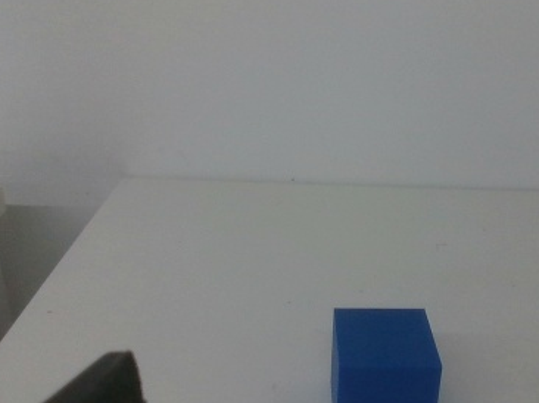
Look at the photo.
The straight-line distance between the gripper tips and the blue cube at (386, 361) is 207 millimeters.
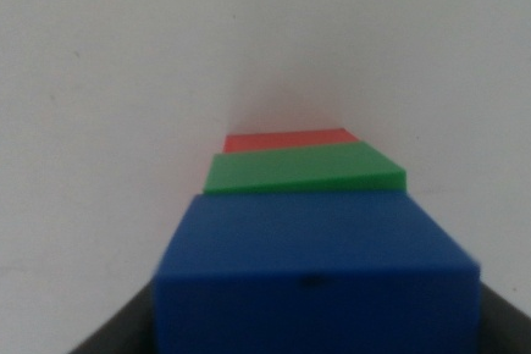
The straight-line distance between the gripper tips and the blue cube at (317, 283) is 21 millimeters.
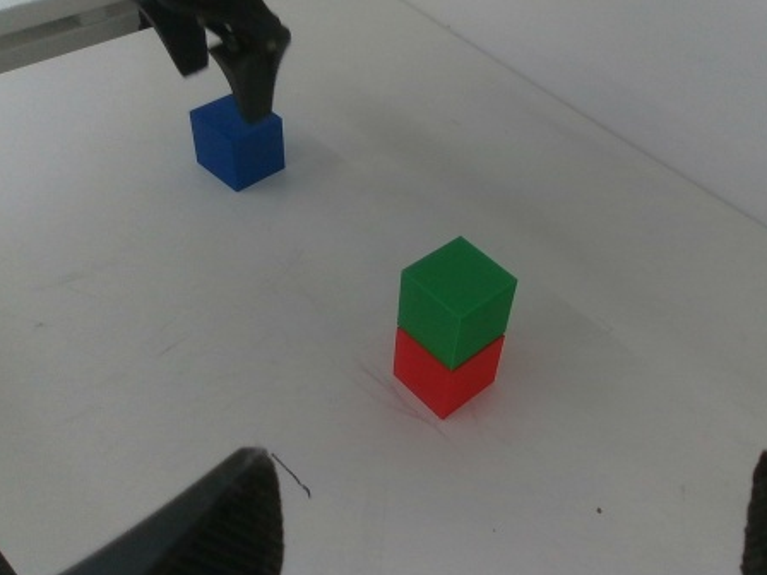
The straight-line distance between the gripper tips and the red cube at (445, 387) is 369 millimeters.
